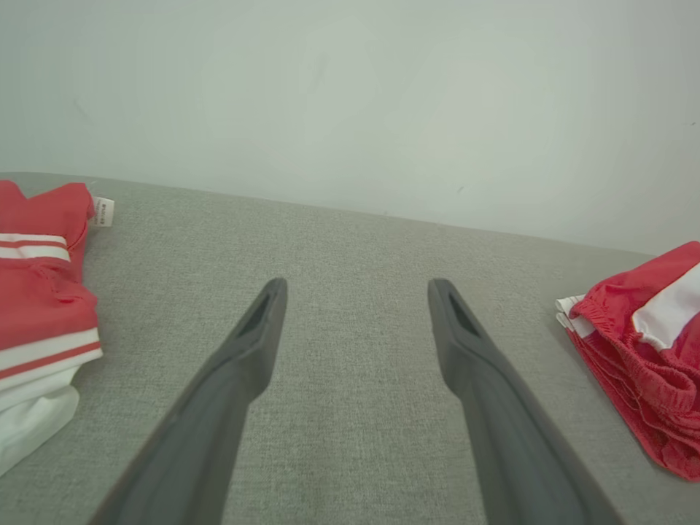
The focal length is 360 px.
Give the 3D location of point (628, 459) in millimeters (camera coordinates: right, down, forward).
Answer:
(168, 120, 210)

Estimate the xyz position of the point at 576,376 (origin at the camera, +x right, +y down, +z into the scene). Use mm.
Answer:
(162, 82, 253)

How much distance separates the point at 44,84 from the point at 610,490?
2.268 feet

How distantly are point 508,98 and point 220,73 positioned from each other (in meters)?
0.410

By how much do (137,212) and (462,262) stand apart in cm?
30.8

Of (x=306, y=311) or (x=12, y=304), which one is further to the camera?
(x=306, y=311)

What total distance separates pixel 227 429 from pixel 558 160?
0.667 meters

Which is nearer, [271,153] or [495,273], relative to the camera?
[495,273]

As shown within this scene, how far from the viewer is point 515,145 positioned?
55.9 centimetres

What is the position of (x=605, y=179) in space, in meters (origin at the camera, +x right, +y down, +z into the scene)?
(0.455, -0.148, 0.616)

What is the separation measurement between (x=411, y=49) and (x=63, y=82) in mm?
457

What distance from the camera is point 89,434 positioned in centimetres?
16.1

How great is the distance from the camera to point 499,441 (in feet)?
0.203

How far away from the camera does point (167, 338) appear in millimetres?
208

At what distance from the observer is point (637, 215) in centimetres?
66.8

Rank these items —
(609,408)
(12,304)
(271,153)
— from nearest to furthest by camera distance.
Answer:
1. (12,304)
2. (609,408)
3. (271,153)

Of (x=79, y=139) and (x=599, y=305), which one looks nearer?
(x=599, y=305)

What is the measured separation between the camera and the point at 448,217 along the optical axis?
0.619m

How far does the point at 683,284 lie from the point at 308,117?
17.75 inches

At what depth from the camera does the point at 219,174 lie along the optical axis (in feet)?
1.736

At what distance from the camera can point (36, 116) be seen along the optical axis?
455mm

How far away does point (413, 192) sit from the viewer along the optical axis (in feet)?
1.919

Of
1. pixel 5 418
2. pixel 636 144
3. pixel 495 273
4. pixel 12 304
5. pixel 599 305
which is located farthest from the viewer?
pixel 636 144
